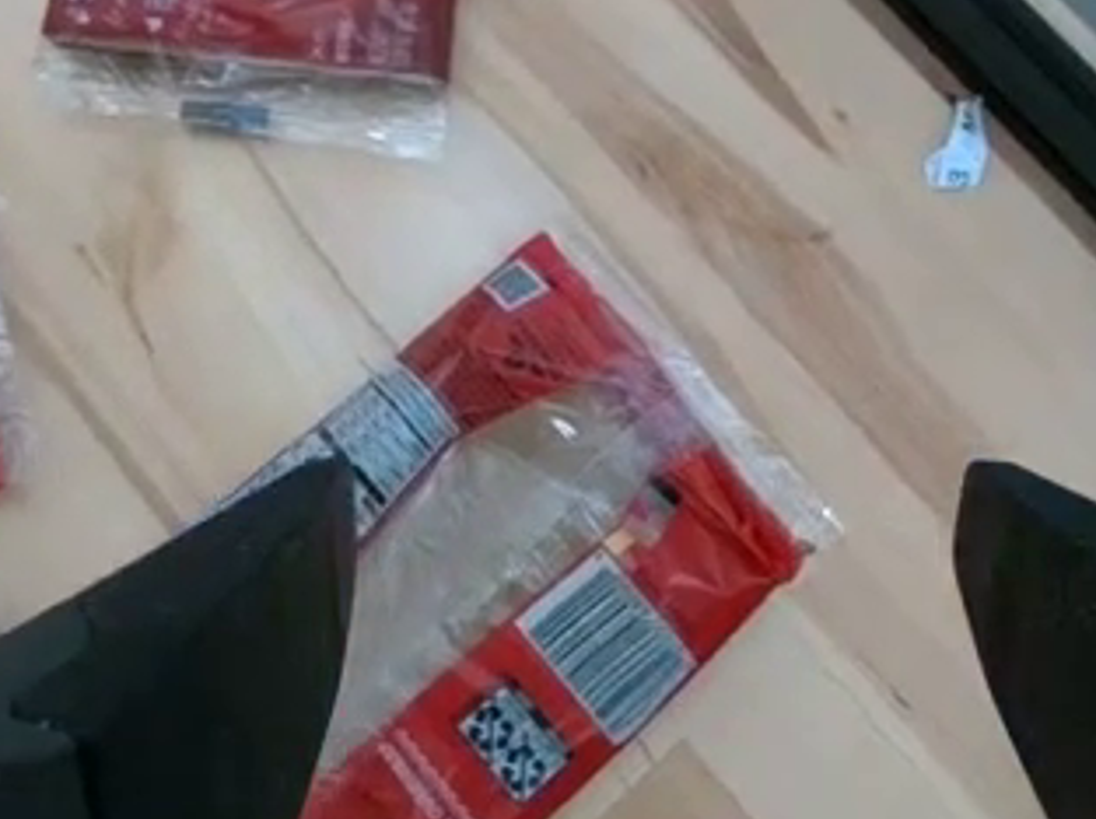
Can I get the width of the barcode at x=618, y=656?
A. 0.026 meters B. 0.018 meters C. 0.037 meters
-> C. 0.037 meters
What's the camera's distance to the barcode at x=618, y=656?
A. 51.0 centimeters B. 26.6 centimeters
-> B. 26.6 centimeters
